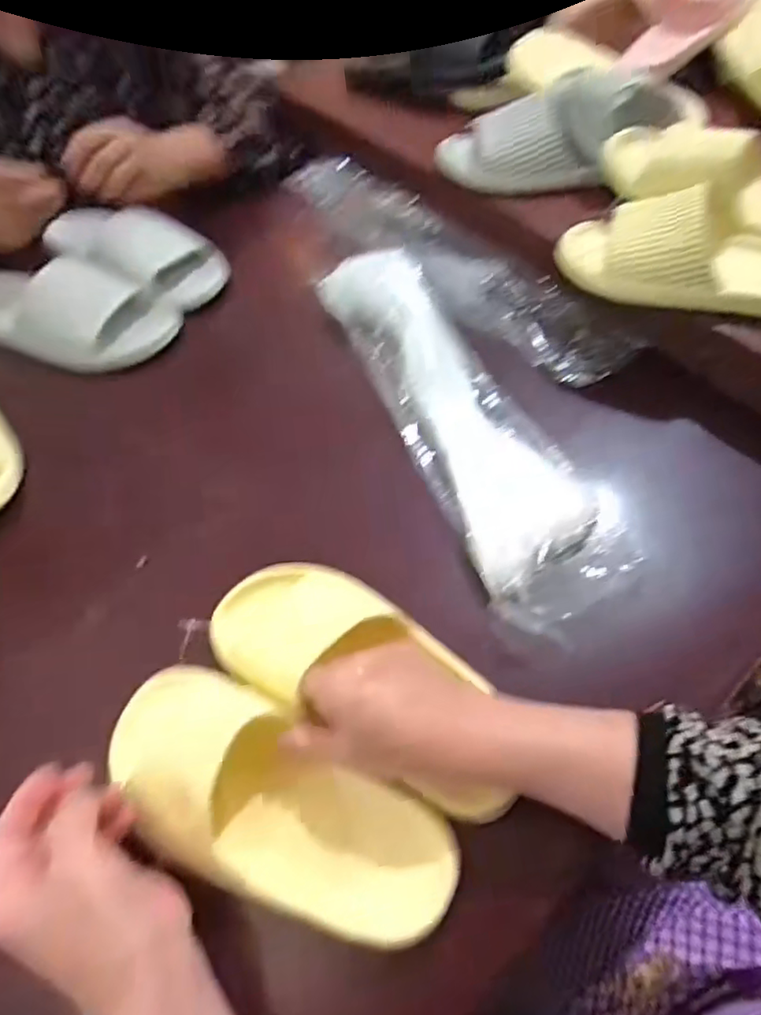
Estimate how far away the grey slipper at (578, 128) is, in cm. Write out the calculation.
Edge pixels: (466, 188), (677, 85)
True size across the view ≈ 27.2 cm
Size in the image = √((677 − 466)² + (188 − 85)²) = 235 px
Focal length ≈ 590 px
Depth = focal length × true size ÷ size in the image = 590 × 27.2 ÷ 235 = 68.3 cm
